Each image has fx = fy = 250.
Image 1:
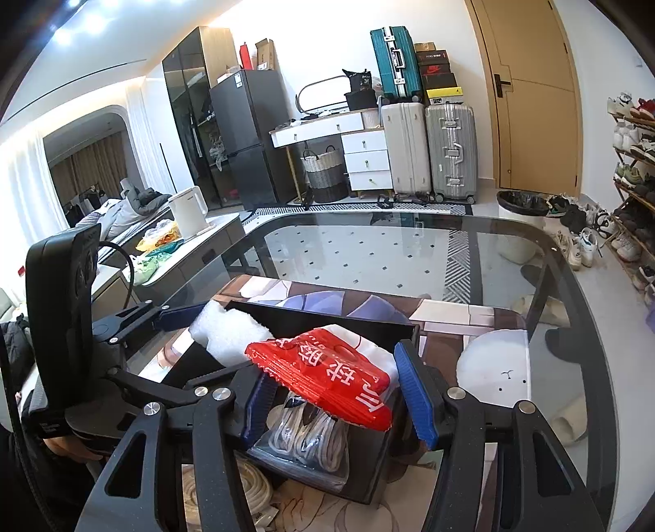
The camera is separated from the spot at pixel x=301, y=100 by 1.82 metres.
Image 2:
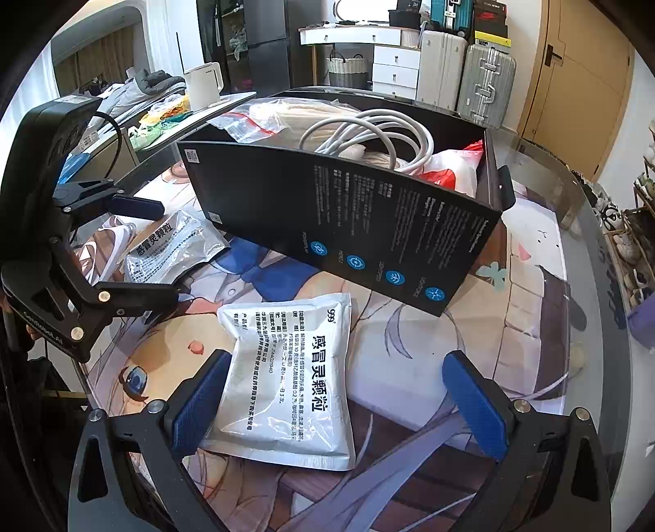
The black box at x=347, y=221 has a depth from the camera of 0.10 metres.
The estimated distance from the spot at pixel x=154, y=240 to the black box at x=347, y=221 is 0.15 metres.
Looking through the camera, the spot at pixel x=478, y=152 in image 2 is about 0.10 metres away.
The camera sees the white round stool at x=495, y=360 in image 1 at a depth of 0.19 metres.
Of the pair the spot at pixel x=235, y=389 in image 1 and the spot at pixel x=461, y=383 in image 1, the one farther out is the spot at pixel x=461, y=383 in image 1.
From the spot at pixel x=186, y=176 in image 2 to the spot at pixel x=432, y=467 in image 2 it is 0.31 metres.
